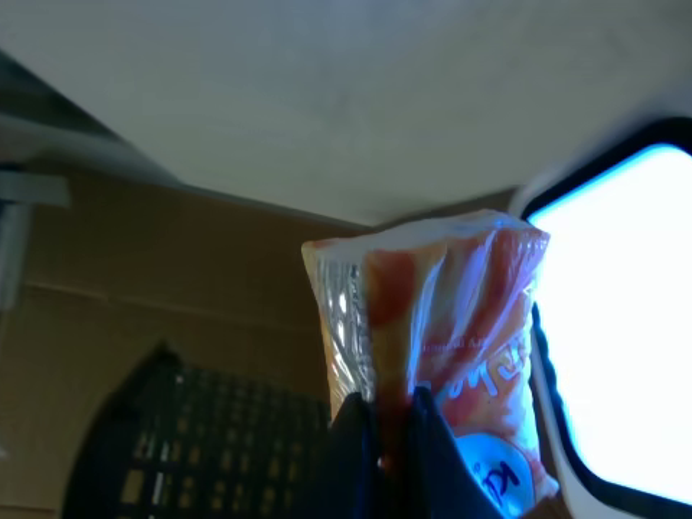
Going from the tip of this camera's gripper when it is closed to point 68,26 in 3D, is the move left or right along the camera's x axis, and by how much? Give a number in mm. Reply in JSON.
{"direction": "left", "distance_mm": 147}

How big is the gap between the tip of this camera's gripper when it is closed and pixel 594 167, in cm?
8.5

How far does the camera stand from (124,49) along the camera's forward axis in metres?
0.262

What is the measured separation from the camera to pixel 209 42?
0.224m

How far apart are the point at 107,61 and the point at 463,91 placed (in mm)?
217

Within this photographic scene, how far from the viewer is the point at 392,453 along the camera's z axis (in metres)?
0.082

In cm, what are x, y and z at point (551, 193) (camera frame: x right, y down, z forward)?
(5.9, -1.9, 13.1)

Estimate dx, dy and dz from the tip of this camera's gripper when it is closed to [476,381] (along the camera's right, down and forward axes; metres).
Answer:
(0.021, -0.008, 0.004)

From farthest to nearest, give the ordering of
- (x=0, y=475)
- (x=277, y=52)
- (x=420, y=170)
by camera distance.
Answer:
1. (x=0, y=475)
2. (x=420, y=170)
3. (x=277, y=52)

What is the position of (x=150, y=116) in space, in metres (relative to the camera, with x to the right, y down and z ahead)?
(-0.164, -0.121, 0.406)

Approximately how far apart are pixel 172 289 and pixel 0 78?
1.510 feet

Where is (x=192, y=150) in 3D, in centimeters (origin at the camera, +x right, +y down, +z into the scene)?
(-16.8, -12.0, 52.8)

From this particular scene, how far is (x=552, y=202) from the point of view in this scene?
13.0 centimetres

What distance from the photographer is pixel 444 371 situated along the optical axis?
95 millimetres

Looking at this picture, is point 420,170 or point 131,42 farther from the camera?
point 420,170

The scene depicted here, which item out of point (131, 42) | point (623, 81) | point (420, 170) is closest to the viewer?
point (623, 81)

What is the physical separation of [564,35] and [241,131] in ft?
0.948

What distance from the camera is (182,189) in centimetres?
89.7

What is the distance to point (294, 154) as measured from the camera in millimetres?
431

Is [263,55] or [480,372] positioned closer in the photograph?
[480,372]

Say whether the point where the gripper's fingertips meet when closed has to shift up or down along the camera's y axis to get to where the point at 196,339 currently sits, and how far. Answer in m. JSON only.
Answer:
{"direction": "down", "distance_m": 0.115}

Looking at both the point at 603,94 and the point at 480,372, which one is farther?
the point at 603,94

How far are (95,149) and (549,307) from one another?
0.925m

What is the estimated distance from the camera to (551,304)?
0.131 m

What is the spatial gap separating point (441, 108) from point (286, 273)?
0.710 metres

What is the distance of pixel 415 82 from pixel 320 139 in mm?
152

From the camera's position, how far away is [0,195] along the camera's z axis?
85.4 centimetres
